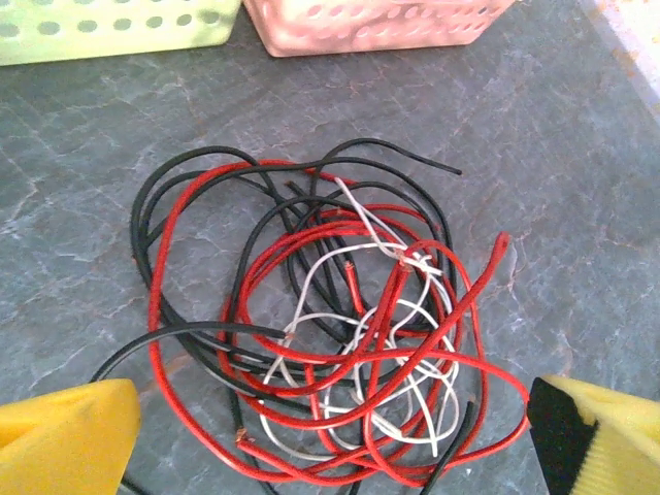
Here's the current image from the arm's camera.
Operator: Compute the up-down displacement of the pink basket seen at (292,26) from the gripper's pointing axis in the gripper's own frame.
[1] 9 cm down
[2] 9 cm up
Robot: [2] 9 cm up
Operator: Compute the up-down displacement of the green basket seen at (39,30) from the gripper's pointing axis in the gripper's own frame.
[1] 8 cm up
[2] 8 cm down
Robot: [1] 8 cm up
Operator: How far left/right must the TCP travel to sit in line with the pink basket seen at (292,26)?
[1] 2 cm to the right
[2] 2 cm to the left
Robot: [2] 2 cm to the left
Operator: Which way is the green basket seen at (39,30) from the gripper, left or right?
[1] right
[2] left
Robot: [2] left
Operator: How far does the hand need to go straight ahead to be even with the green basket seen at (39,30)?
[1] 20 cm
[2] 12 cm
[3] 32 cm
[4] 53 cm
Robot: [2] 12 cm
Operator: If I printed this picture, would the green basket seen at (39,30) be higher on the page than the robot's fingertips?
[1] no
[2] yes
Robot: [2] yes
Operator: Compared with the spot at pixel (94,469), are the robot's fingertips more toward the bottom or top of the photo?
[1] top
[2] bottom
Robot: [1] top
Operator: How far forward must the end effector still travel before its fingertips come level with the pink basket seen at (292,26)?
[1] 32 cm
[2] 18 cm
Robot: [2] 18 cm
